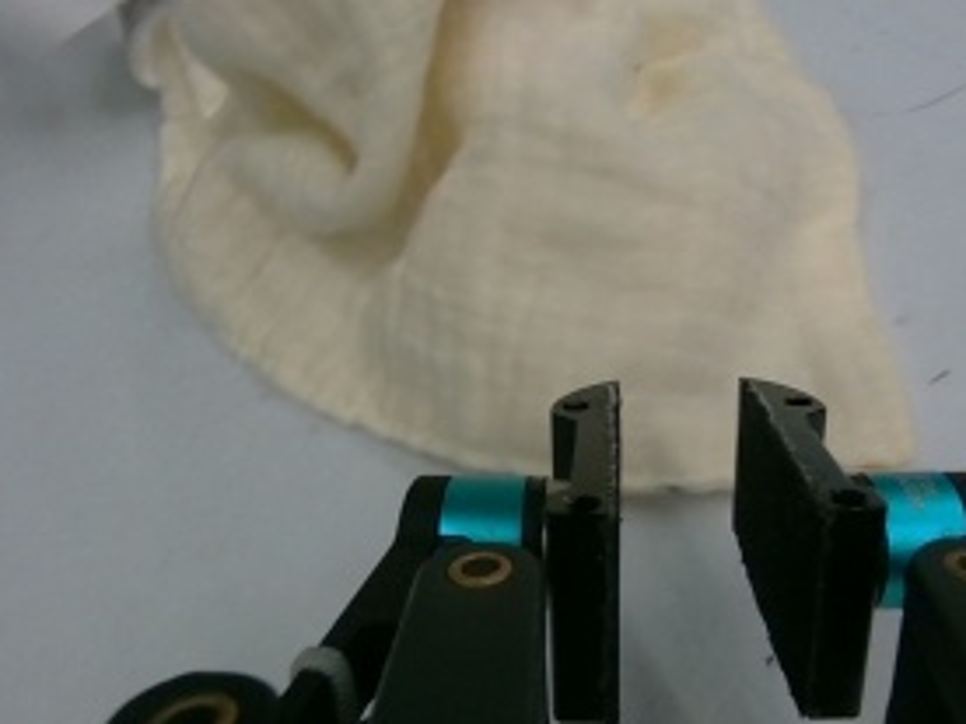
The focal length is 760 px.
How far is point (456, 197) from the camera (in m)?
0.13
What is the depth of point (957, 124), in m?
0.18
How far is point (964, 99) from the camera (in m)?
0.19
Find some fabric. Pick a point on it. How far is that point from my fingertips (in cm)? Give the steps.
Where the fingertips would meet: pixel (661, 463), depth ≈ 11.2 cm
Fabric: pixel (505, 197), depth ≈ 13.0 cm
Ahead = object depth − fingertip depth = 13.0 − 11.2 = 1.8 cm
Right of the fingertips ≈ -2.5 cm
Down from the fingertips ≈ -4.4 cm
Total distance = √(ahead² + right² + down²) = √(1.8² + (-2.5)² + (-4.4)²) = 5.4 cm
